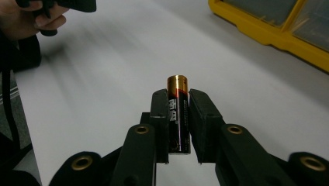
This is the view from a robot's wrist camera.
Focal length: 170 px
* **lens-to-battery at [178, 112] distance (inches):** 3.8
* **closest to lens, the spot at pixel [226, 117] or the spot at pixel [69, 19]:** spot at pixel [226, 117]
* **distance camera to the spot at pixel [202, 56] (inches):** 10.1
